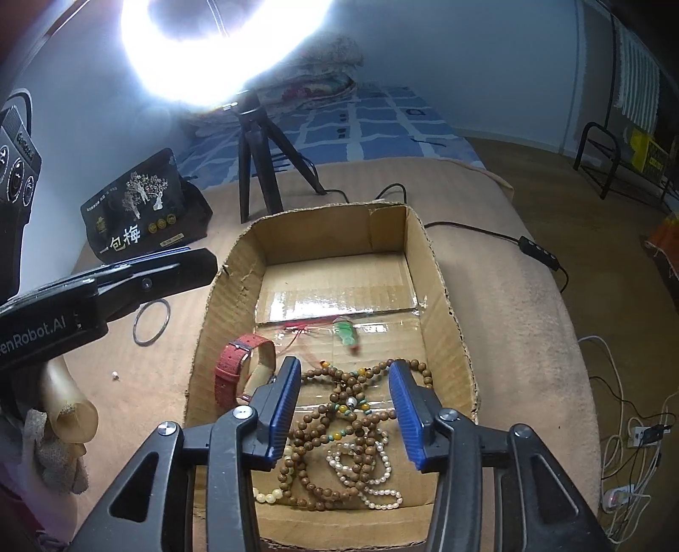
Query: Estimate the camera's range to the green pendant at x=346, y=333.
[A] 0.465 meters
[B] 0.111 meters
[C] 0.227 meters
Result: C
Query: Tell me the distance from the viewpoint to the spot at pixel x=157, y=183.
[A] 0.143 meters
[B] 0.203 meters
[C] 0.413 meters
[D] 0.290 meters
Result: D
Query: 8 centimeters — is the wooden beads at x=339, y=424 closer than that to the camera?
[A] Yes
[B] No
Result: B
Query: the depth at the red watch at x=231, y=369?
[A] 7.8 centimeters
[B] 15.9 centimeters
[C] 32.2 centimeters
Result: B
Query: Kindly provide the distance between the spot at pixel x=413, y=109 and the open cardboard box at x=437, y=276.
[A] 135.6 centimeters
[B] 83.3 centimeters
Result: B
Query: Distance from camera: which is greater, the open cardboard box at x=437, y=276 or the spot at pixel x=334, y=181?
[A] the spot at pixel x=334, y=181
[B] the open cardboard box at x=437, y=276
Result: A
